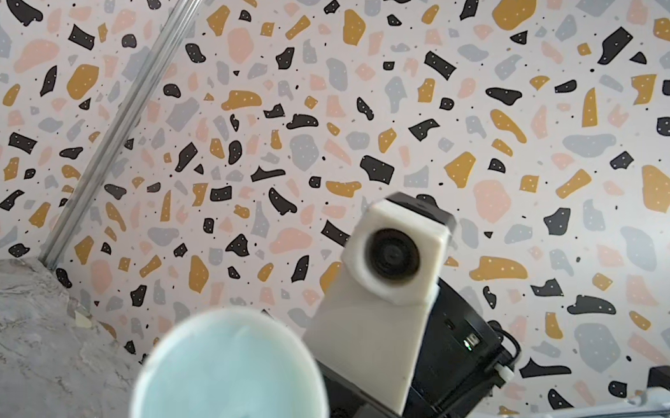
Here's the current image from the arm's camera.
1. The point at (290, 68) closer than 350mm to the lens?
nope
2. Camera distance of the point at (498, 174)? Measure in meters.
around 0.733m
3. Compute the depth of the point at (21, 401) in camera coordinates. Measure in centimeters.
around 45.2cm
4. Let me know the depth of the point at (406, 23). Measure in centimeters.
around 75.6cm
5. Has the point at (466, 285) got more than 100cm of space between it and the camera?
nope
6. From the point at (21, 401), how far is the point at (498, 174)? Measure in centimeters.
around 72.8cm
